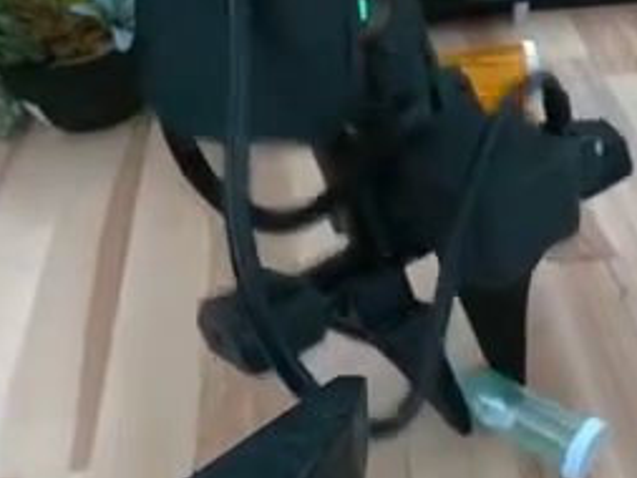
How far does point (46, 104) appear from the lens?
0.536m

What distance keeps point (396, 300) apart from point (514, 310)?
0.062 m

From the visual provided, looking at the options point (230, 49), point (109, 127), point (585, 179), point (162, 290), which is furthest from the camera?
point (109, 127)

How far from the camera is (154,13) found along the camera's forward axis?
22.6 cm

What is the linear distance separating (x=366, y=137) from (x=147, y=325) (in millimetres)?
186

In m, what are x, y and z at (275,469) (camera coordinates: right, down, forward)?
(-0.004, 0.022, 0.077)

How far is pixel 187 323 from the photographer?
0.420 meters

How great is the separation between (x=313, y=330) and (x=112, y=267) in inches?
7.98

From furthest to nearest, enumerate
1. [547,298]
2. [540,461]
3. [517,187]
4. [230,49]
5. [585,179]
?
[547,298] → [540,461] → [585,179] → [517,187] → [230,49]

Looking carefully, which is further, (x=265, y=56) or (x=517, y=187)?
(x=517, y=187)

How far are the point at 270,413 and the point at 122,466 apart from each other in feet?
0.214

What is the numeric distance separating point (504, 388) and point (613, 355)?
0.067 meters

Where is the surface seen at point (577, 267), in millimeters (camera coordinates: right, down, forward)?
(138, 15, 417)

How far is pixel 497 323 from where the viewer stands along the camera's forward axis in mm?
338

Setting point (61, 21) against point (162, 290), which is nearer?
point (162, 290)

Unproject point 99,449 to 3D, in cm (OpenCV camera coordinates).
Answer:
(-9.3, 9.1, 36.8)

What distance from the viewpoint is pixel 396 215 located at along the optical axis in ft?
0.964

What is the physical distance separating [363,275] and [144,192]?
0.238 meters

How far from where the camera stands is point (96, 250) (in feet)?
1.540

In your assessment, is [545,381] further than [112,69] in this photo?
No

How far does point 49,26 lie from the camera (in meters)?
0.501

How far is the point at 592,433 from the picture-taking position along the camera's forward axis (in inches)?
12.31

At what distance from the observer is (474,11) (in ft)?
2.023
